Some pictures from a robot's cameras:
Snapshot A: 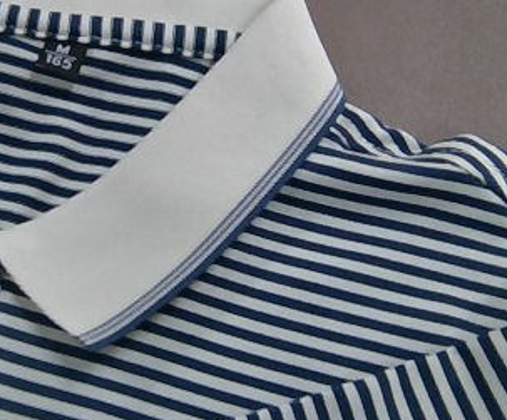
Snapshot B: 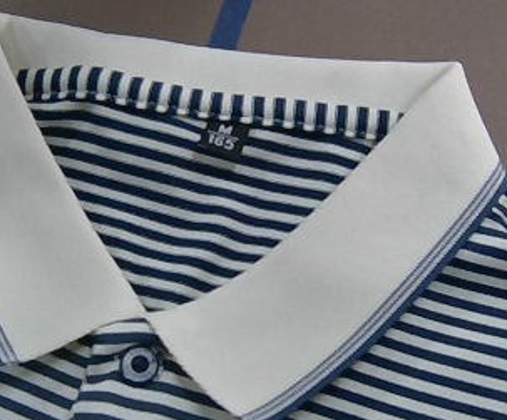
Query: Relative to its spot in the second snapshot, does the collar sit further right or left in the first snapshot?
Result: left
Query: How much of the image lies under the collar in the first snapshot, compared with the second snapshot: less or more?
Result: more
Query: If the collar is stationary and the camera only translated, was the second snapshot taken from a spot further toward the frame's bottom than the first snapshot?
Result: no
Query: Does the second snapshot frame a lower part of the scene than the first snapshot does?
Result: no
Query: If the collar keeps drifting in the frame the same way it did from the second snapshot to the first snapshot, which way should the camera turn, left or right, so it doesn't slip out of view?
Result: left
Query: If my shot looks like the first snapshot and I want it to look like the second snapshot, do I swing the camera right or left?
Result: left
